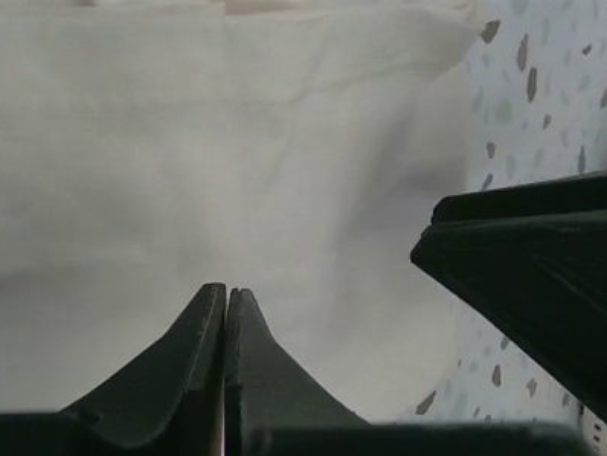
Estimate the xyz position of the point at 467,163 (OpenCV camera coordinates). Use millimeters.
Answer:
(86, -34, 319)

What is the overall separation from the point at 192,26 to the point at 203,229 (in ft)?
0.226

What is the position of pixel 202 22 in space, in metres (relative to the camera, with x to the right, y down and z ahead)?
(-0.033, -0.067, 0.188)

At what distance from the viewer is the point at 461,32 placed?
0.940 ft

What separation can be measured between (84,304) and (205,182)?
5.7cm

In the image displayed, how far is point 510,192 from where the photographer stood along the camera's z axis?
22.9 cm

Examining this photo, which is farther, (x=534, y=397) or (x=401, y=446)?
(x=534, y=397)

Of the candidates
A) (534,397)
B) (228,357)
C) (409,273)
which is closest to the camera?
(228,357)

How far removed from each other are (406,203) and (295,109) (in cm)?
8.7

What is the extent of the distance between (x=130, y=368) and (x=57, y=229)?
0.312 ft

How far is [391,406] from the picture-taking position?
0.312 m

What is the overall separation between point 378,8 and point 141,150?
0.121 meters

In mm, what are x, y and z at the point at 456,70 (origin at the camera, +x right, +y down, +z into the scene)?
(75, -78, 296)

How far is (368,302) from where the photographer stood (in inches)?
11.12

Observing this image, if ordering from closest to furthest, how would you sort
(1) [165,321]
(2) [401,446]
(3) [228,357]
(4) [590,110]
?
(2) [401,446], (3) [228,357], (1) [165,321], (4) [590,110]

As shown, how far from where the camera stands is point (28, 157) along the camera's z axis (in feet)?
0.529

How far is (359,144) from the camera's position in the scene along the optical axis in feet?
0.833

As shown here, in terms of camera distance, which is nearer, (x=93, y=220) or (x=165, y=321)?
(x=93, y=220)

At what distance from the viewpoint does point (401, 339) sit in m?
0.310

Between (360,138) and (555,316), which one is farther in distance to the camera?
(360,138)

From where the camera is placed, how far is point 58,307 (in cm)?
17.8

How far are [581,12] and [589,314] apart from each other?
0.281 m

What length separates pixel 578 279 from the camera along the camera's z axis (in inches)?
7.03
